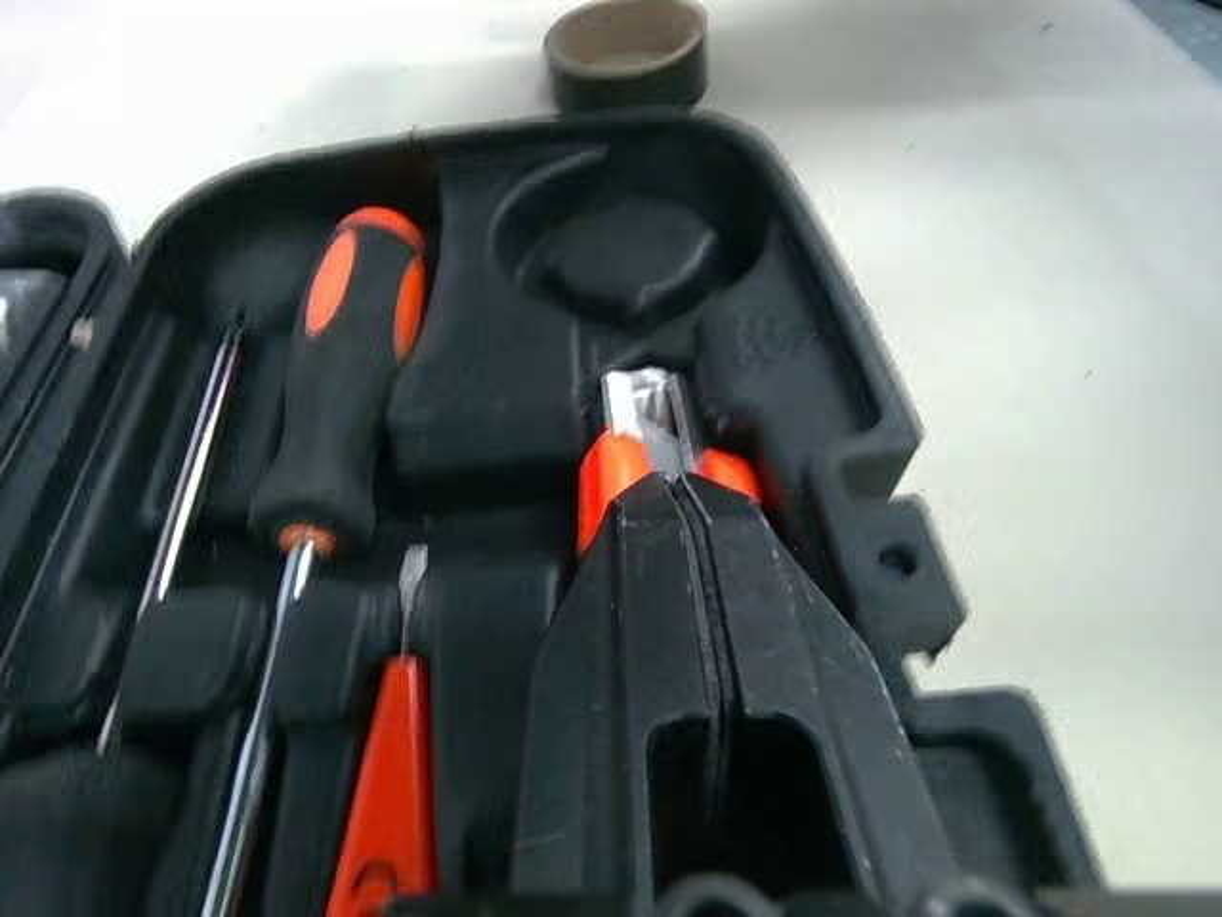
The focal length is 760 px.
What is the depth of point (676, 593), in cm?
6.9
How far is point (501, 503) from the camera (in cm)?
12.8
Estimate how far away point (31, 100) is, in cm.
26.5
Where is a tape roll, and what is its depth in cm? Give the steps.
Pixel: (617, 52)
Edges: (547, 55), (705, 55)
Size in the image = 705 - 547 = 158 px
True size ≈ 4.8 cm
Depth = focal length × true size / size in the image = 760 × 4.8 / 158 = 23.1 cm
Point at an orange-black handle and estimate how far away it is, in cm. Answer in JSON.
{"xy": [363, 306], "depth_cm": 14.4}
